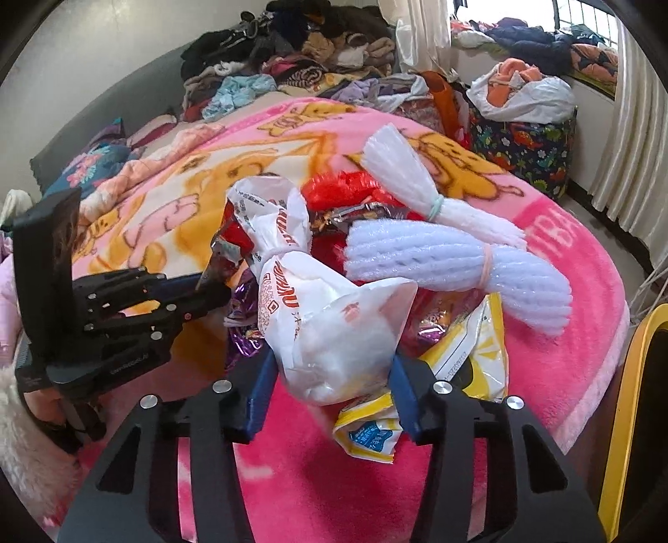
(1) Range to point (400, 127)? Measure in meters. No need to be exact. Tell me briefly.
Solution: The depth of point (400, 127) is 0.35 m.
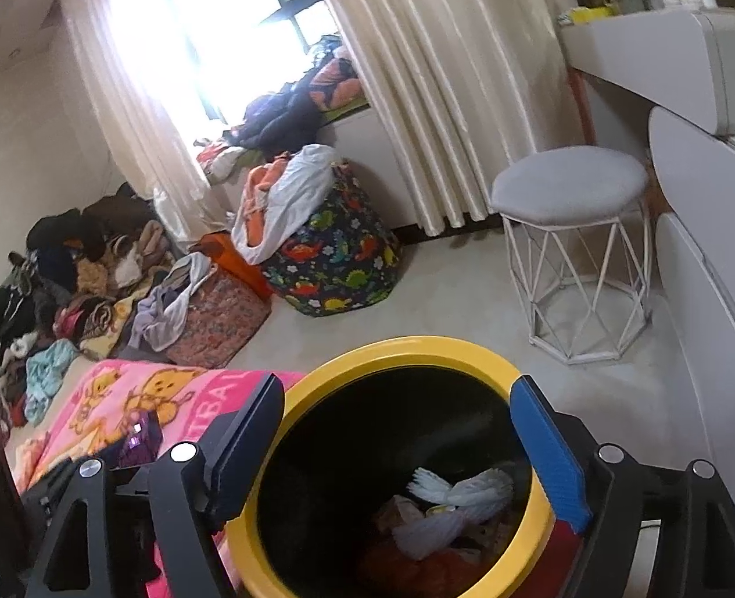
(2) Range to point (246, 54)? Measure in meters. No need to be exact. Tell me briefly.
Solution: The depth of point (246, 54) is 1.87 m.
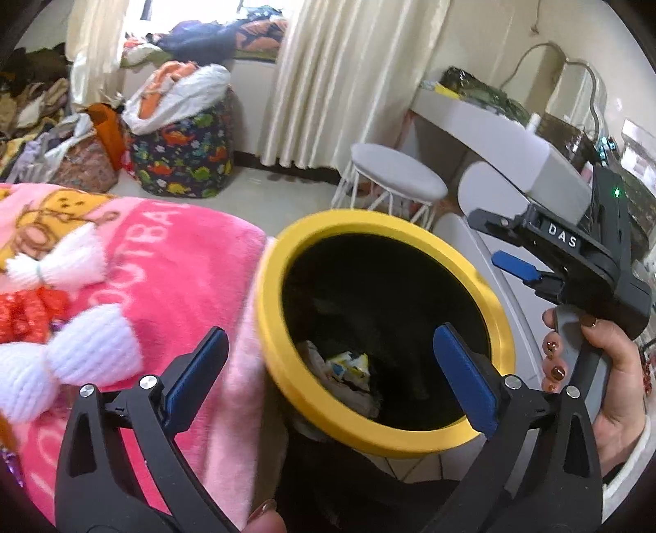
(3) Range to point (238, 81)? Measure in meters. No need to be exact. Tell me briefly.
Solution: The depth of point (238, 81) is 1.00 m.
